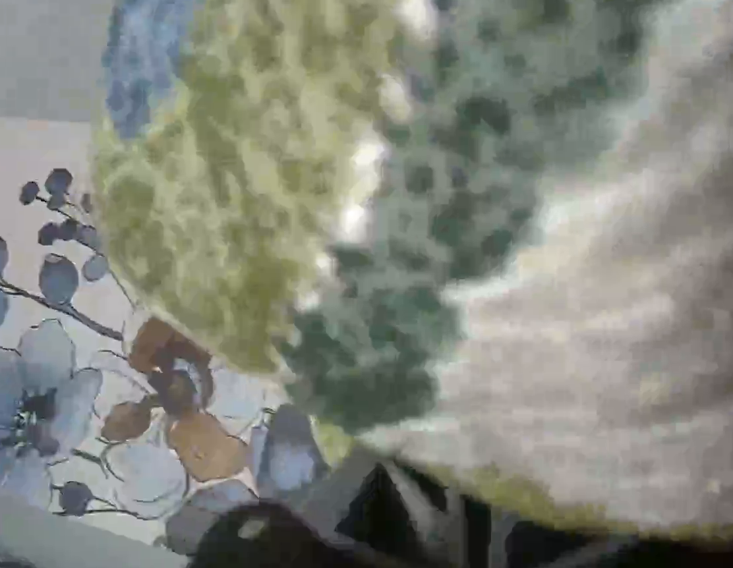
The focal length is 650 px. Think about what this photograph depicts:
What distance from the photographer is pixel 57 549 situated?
96.4cm

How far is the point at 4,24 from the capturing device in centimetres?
130.8

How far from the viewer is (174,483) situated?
919 mm

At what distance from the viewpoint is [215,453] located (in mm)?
914

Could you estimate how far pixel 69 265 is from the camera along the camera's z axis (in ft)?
3.462

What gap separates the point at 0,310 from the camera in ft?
3.510

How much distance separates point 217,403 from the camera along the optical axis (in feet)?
3.053

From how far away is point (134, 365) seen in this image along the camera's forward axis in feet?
3.214

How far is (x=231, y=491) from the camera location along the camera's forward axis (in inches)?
35.24
